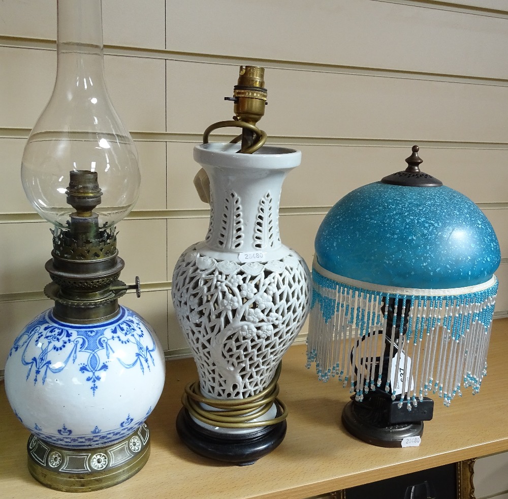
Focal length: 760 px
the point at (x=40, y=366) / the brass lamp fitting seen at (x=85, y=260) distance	114 millimeters
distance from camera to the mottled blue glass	767 millimeters
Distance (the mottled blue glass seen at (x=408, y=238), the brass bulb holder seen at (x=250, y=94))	220 millimeters
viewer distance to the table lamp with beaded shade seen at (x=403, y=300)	790 millimeters
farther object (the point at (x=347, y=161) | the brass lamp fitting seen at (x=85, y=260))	The point at (x=347, y=161)
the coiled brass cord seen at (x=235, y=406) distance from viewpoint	841 millimeters
